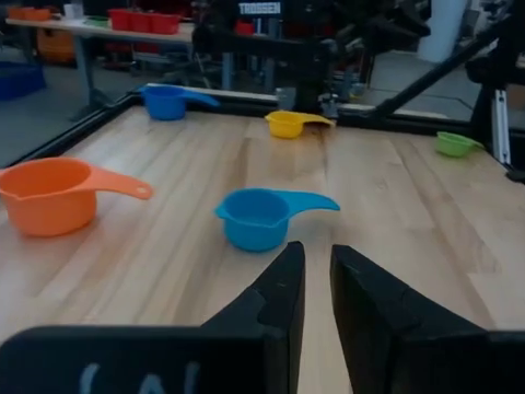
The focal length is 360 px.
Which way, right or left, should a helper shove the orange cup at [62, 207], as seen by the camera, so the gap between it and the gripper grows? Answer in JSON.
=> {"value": "left"}
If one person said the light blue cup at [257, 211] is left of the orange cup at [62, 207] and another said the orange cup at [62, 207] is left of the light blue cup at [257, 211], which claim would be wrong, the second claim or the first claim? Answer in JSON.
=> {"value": "the first claim"}
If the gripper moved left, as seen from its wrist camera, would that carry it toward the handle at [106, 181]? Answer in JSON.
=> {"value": "yes"}
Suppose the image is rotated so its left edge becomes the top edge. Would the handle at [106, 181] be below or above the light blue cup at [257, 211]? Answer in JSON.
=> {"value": "above"}
